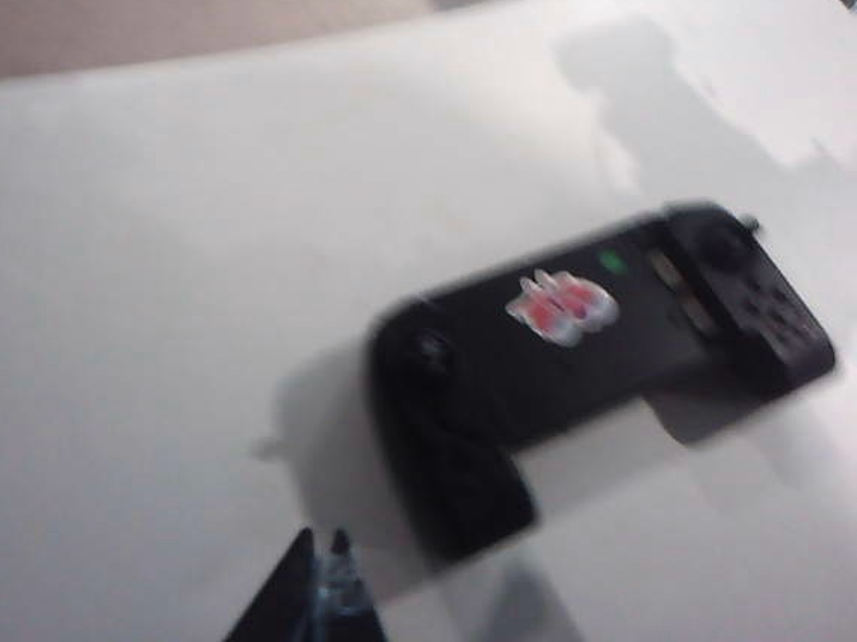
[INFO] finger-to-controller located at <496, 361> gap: 22.1cm
